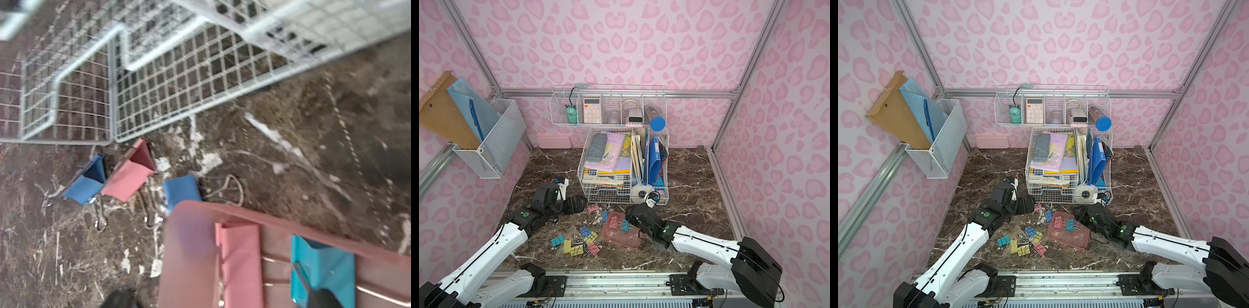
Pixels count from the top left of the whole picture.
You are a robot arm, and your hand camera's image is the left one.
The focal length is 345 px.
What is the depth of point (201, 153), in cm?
26.4
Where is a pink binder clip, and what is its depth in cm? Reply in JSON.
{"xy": [240, 275], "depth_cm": 20.3}
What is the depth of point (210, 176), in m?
0.255
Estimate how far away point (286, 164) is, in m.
0.212
